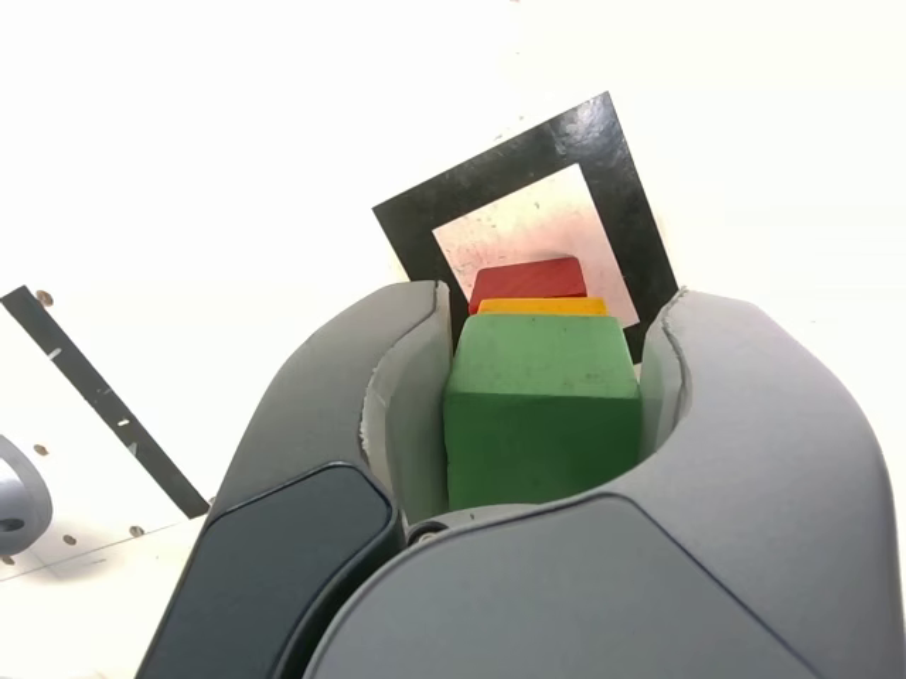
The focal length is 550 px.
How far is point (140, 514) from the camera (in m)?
0.32
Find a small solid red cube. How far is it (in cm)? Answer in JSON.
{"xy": [548, 279], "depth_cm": 20.2}
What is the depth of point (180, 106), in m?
0.21
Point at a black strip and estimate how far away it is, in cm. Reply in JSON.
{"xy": [20, 303], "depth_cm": 26.5}
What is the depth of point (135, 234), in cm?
24.1
